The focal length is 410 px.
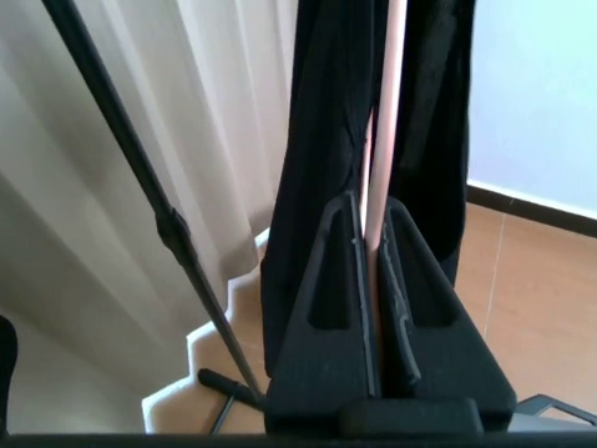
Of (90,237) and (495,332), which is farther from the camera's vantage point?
(495,332)

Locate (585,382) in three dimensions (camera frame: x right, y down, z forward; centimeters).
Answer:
(83.7, 46.4, 111.1)

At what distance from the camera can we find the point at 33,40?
578mm

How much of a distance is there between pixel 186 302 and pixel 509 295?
1037 millimetres

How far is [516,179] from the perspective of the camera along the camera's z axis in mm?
1387

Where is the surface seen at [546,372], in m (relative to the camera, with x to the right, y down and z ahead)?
(0.740, 0.443, 1.148)

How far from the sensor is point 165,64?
30.83 inches

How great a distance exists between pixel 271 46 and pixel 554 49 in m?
0.757

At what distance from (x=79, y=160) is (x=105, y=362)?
48.8 cm

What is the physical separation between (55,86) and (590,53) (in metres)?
1.200

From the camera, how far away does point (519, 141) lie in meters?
1.274

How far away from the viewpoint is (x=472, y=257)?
1.432m

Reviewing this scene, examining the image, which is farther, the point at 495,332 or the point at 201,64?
the point at 495,332

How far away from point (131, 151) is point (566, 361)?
4.327 ft

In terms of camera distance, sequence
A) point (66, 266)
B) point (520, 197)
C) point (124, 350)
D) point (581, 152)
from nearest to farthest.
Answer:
point (66, 266), point (124, 350), point (581, 152), point (520, 197)

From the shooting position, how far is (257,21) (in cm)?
99.8

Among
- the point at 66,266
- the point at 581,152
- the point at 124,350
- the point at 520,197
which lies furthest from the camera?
the point at 520,197

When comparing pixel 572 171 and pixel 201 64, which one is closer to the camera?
pixel 201 64

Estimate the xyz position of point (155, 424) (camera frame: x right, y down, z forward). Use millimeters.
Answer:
(-398, 563, 1177)

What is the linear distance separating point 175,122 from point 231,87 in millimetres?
190

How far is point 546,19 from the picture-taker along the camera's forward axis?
0.982 m

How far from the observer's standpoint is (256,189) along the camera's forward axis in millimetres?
1322

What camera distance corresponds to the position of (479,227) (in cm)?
150.7
